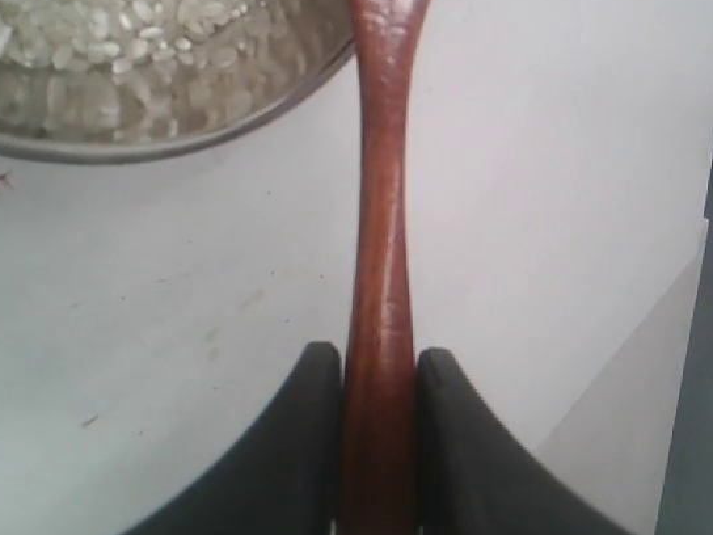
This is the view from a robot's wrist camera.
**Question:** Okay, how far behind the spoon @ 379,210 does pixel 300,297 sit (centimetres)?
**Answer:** 13.5

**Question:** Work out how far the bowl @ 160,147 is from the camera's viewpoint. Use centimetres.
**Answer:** 11.5

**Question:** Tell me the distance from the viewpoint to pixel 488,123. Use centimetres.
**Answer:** 28.3

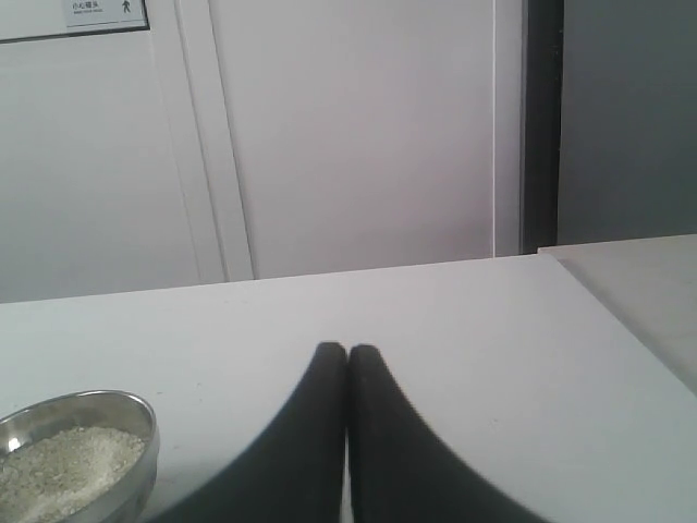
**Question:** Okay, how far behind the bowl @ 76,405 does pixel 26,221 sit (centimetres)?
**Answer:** 72.1

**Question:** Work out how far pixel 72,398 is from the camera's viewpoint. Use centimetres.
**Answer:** 40.8

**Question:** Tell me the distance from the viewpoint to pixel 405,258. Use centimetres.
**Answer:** 117.1

